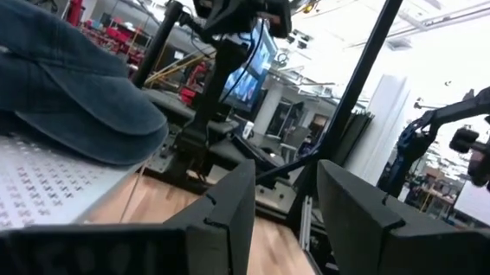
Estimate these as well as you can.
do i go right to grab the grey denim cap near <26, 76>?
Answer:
no
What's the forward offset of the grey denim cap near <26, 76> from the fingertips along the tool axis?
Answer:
13.2cm
